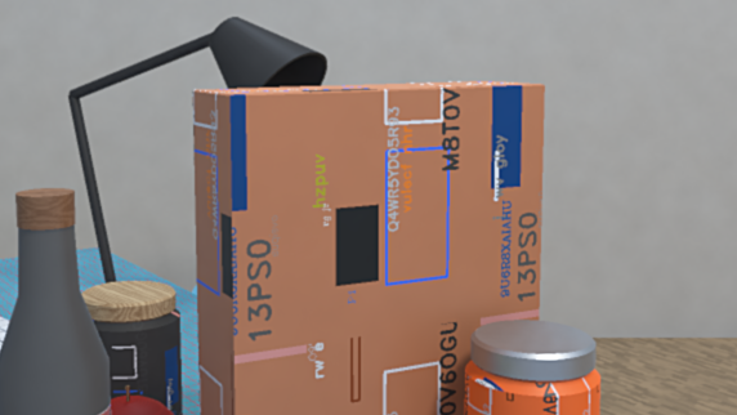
Measured from the camera, the spot at pixel column 53, row 309 is 49 centimeters away.
Measured from the camera, the bottle at column 52, row 361 is 48 centimeters away.
The distance from the camera to the spot at pixel column 286, row 407 is 51 centimeters.
Seen from the camera, the spot at pixel column 72, row 413 lies at a depth of 49 centimeters.
The camera sees the jar at column 531, row 407 at a depth of 50 centimeters.
